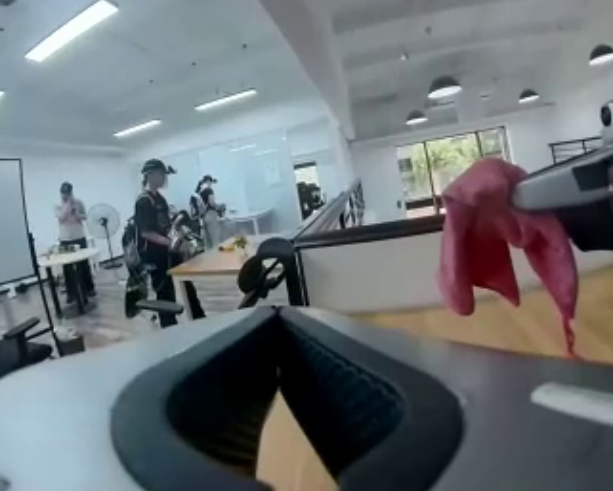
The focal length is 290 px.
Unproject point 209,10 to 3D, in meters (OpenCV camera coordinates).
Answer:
(-1.250, -3.001, 2.776)

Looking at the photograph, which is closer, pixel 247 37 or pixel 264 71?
pixel 247 37

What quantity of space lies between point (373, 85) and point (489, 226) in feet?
21.025

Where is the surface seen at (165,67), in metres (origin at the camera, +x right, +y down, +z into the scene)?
(-2.475, -3.009, 3.987)

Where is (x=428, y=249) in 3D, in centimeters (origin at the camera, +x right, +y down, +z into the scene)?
(38.9, 2.2, 90.6)

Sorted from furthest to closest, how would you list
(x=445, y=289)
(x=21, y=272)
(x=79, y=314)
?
1. (x=79, y=314)
2. (x=21, y=272)
3. (x=445, y=289)

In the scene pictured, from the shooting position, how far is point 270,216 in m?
5.760

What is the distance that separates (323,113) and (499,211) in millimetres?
5805

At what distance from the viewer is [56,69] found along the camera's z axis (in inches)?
115.67

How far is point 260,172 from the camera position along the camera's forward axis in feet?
18.521

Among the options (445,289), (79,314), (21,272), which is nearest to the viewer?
(445,289)

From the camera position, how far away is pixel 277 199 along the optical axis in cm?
570.1

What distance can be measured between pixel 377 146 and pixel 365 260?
5.400 metres

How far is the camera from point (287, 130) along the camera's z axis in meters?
5.503

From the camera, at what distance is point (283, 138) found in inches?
216.20

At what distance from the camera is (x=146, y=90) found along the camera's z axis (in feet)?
15.187

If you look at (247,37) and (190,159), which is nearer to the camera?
(247,37)

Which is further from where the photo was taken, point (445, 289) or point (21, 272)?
point (21, 272)

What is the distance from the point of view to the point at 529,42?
440.6cm

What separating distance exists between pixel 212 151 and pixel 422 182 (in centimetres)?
453.5

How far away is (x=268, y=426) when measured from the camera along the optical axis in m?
0.557

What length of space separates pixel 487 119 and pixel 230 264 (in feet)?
21.884

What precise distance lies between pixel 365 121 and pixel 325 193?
1.911 metres
